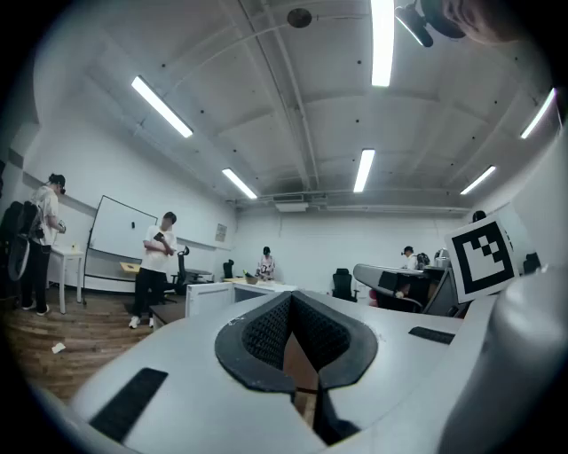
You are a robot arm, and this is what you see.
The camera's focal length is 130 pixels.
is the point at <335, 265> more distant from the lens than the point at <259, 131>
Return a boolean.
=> True
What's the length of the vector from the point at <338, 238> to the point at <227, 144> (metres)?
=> 3.80m.
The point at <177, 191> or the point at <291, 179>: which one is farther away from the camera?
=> The point at <291, 179>.
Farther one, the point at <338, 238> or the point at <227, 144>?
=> The point at <338, 238>.
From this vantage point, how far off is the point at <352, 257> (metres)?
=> 3.53m.
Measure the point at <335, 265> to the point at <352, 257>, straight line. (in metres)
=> 0.56m.
